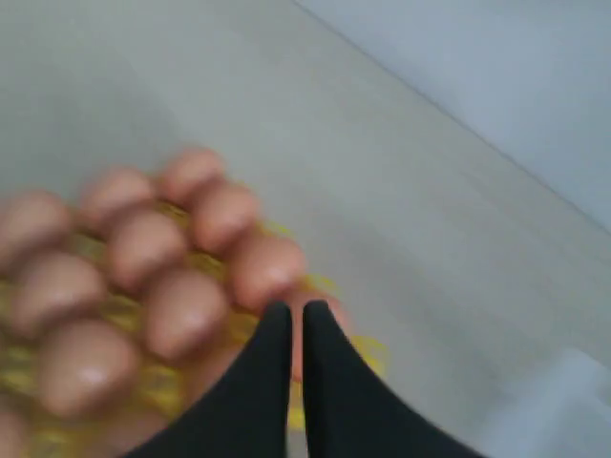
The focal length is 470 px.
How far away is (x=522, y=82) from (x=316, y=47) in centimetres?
21.6

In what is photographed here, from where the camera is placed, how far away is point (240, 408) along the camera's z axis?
0.073 meters

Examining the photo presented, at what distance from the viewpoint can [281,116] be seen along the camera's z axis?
42.9 cm

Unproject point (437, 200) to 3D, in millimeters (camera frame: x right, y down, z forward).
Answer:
(111, -7, 393)

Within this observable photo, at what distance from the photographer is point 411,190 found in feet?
1.299

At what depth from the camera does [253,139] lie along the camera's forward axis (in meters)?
0.404

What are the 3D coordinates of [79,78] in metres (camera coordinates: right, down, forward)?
(-0.199, -0.116, 0.421)

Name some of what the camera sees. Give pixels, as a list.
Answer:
- brown eggs [180, 316]

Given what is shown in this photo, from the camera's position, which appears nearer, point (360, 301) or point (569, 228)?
point (360, 301)

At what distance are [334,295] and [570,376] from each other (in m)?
0.164

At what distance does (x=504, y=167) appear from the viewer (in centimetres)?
43.3

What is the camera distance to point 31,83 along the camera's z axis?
1.337 feet

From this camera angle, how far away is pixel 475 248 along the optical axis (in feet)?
1.205

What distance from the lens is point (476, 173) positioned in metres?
0.422

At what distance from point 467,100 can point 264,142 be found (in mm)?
194

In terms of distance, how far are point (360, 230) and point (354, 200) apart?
29 millimetres

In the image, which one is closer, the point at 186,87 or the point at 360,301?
the point at 360,301

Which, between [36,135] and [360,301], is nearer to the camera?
[360,301]
